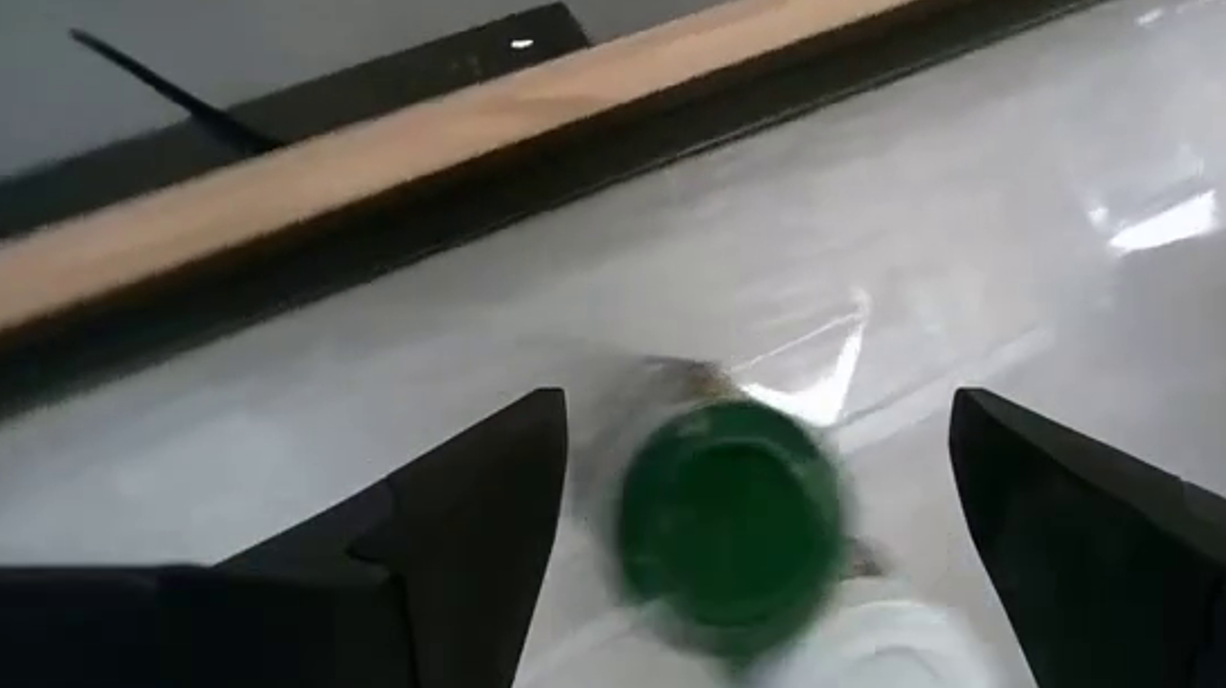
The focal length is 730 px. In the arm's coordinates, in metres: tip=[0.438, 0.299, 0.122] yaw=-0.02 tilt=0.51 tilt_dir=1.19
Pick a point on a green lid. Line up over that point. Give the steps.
Green lid: at (727, 518)
Where the gripper would land: (740, 421)
Offset right in the picture ≈ -0.003 m
Offset up in the picture ≈ -0.017 m
Picture right, in the arm's axes = (cos(yaw), sin(yaw)) = (cos(-0.02), sin(-0.02)) = (1.000, -0.020)
Picture up, in the arm's axes = (-sin(yaw), cos(yaw)) = (0.020, 1.000)
Move = offset right · picture right + offset up · picture up = -0.003 · (1.000, -0.020) + (-0.017) · (0.020, 1.000) = (-0.003, -0.017) m
Goal = tip + move = (0.438, 0.299) + (-0.003, -0.017) = (0.435, 0.282) m
Length of the move = √((-0.003)² + (-0.017)²) = 0.017 m
Lined up to begin with (within 0.02 m)? 0.017 < 0.02, so yes
